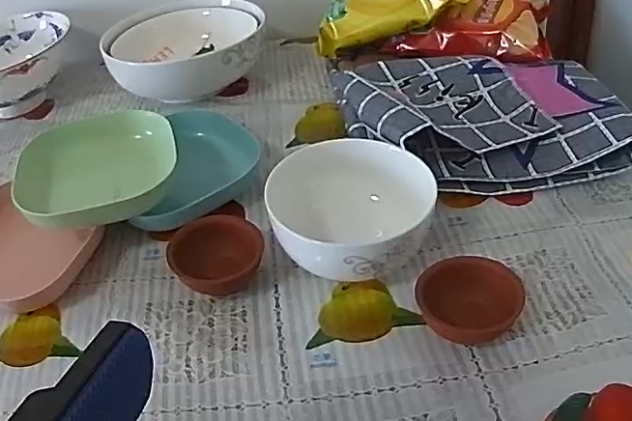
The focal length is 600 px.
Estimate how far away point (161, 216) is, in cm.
43.7
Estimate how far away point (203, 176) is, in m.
0.51
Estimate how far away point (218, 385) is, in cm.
34.5
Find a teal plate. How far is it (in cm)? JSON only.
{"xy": [216, 153], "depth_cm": 54.4}
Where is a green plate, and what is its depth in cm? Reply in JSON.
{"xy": [99, 170], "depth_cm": 47.0}
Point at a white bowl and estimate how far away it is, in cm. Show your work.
Position in the image: (351, 205)
Edge pixels: (267, 210), (433, 210)
Apparent size = 433 - 267 = 166 px
True size ≈ 11.8 cm
Depth = focal length × true size / apparent size = 600 × 11.8 / 166 = 42.7 cm
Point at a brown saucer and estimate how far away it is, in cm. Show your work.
Position in the image: (469, 296)
Edge pixels: (416, 300), (525, 300)
Apparent size = 525 - 416 = 109 px
True size ≈ 7.2 cm
Depth = focal length × true size / apparent size = 600 × 7.2 / 109 = 39.6 cm
